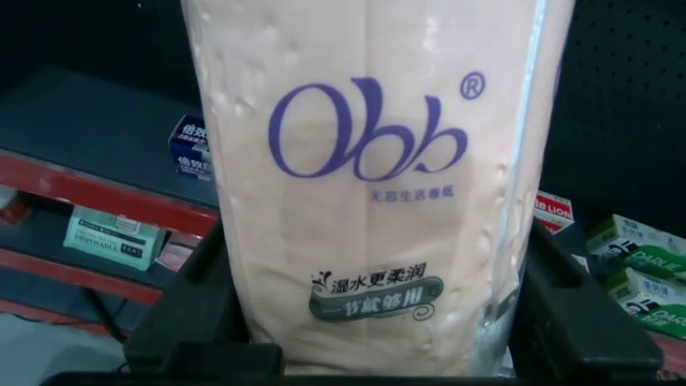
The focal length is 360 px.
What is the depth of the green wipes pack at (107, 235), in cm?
70.5
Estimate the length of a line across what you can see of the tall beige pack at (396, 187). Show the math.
Actual span ≈ 6.5 cm
Edges: (218, 187), (537, 187)
Span in the image = 537 − 218 = 319 px
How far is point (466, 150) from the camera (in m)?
0.061
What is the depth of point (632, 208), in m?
0.547
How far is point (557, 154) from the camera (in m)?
0.558
